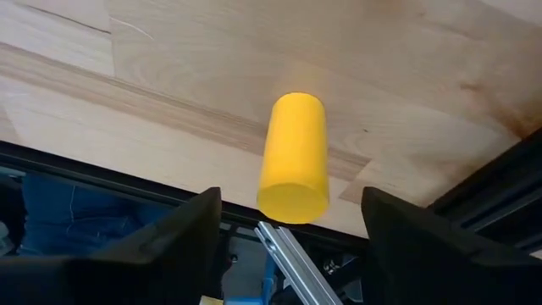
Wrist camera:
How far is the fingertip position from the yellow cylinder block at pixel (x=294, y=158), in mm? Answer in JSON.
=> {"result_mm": 17}
